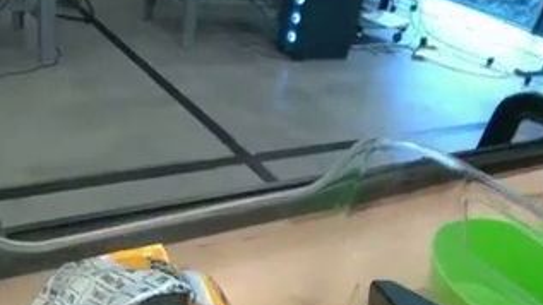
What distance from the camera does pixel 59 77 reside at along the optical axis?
2.945 m

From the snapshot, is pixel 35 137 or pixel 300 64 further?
pixel 300 64

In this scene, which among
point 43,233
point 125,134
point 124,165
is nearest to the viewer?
point 43,233

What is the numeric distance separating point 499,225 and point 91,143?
2.213 m

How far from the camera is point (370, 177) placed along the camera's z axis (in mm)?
461

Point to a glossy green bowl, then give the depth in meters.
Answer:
[542, 295], 0.359 meters

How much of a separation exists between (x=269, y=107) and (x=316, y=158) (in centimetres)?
59.3

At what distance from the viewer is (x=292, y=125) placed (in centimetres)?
293.2

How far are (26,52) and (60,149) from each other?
1190mm

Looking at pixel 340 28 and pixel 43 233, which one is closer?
pixel 43 233

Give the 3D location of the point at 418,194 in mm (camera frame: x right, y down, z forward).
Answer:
(124, 37, 481)

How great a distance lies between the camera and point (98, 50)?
3.406 m

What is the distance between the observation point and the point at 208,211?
37.1 cm

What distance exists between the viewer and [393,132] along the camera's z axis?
10.231 ft

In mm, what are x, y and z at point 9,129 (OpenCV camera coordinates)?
(-1133, -100, 2343)

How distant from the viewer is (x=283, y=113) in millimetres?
3056

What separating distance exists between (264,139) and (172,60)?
1079mm

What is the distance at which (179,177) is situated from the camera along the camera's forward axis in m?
2.254
